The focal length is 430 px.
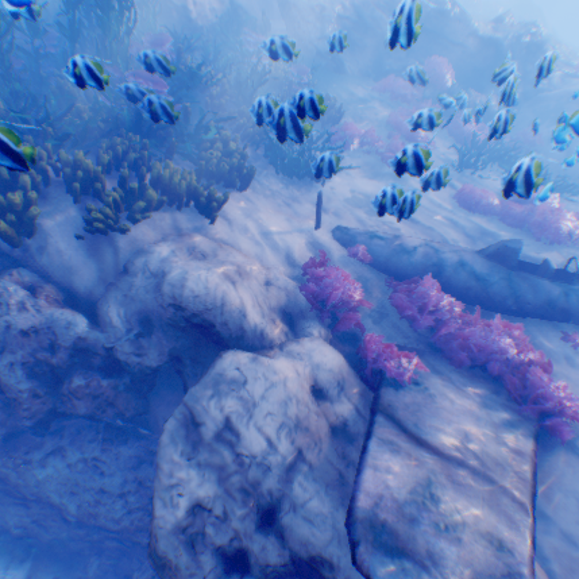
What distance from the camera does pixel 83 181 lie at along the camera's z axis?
733 cm

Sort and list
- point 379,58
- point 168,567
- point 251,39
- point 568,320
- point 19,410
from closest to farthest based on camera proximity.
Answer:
point 168,567, point 19,410, point 568,320, point 251,39, point 379,58

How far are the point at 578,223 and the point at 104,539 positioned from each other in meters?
13.5

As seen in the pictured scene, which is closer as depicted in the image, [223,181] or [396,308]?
[396,308]

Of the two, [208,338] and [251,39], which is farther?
[251,39]

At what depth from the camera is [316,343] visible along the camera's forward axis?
265 inches

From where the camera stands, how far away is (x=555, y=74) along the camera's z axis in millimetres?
18945

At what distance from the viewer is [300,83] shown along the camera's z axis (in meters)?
14.4

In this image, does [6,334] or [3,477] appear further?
[3,477]

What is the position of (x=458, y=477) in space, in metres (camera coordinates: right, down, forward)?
(1.97, 2.18, 5.00)

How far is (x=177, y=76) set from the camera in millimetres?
10980

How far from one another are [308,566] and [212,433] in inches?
75.7

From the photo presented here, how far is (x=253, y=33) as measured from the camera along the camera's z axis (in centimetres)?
1465

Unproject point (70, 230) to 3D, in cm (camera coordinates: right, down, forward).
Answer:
(-352, -96, 705)

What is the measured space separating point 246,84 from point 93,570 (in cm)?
1285

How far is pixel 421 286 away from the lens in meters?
7.96

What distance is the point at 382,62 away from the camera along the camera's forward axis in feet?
57.6

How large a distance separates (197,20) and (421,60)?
29.1 feet

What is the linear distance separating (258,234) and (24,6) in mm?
4746

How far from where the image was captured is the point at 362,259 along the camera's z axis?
29.2 feet

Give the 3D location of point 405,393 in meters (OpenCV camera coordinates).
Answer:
(1.69, 1.50, 6.24)

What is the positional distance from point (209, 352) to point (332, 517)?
122 inches

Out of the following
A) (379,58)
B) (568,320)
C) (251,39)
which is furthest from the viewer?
(379,58)
